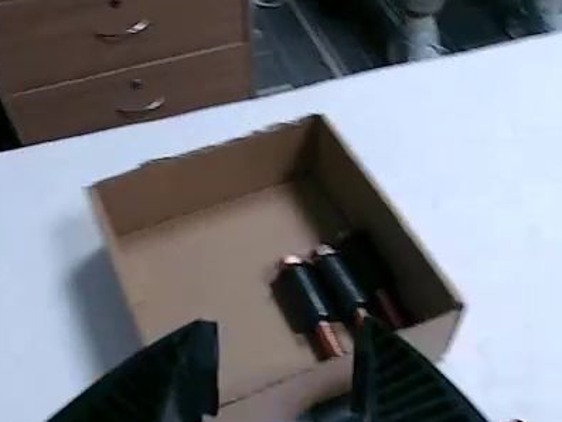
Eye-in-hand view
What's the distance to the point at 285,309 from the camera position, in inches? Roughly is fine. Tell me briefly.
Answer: I'd say 14 inches.
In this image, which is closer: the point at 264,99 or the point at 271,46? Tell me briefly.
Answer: the point at 264,99
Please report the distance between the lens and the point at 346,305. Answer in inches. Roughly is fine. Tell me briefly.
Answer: Depth: 14 inches.
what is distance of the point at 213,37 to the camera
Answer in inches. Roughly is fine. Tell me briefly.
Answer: Roughly 49 inches from the viewpoint.
